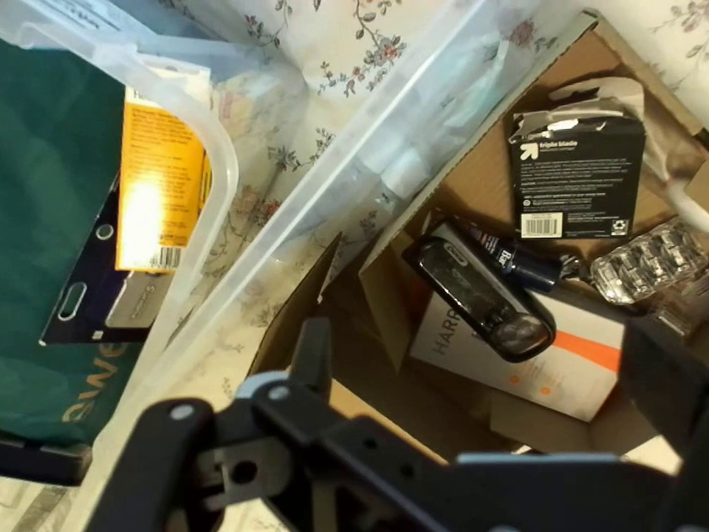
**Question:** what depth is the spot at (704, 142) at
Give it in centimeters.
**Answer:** 35.1

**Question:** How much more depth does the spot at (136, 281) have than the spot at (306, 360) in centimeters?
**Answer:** 30.2

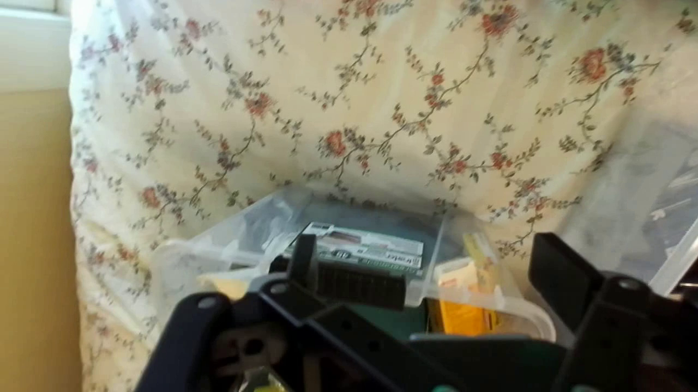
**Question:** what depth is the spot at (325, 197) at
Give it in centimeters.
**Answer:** 60.3

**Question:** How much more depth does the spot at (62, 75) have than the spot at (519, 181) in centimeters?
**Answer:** 13.9

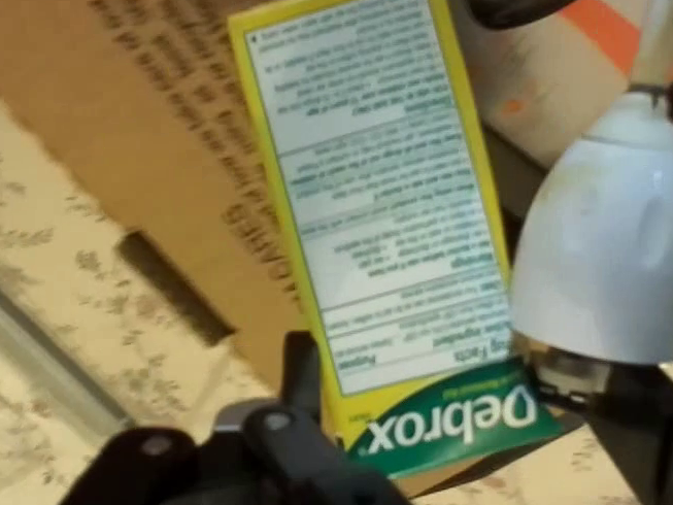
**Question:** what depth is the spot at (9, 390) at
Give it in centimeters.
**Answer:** 70.9

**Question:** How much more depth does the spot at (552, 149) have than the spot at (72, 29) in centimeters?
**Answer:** 21.7

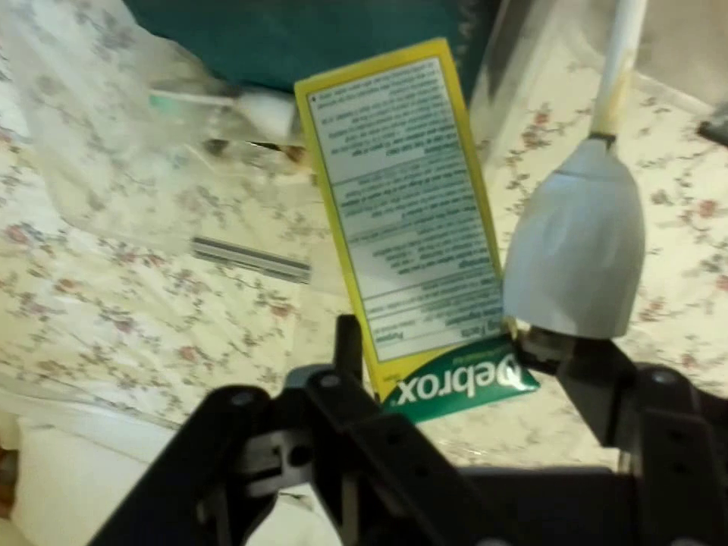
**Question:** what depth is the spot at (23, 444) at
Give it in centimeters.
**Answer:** 118.6

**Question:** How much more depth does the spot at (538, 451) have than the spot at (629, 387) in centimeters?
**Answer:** 93.2

